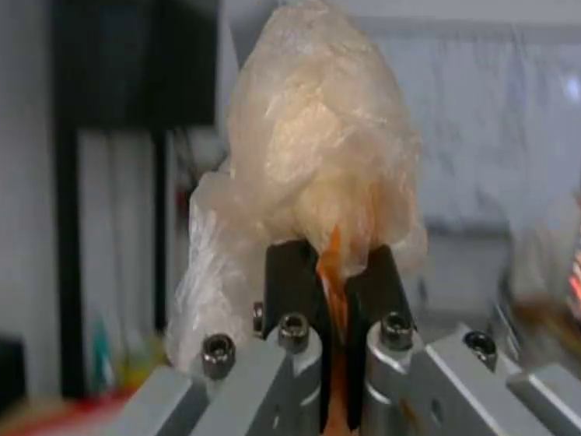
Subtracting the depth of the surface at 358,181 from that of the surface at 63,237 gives 70.4 cm.
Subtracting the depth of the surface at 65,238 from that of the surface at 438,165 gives 172.1 cm.
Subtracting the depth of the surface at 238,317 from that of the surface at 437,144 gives 240.2 cm.
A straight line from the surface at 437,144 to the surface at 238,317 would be 262.8 cm long.
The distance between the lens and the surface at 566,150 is 249.9 cm.
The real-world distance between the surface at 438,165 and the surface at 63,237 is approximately 230.2 cm.
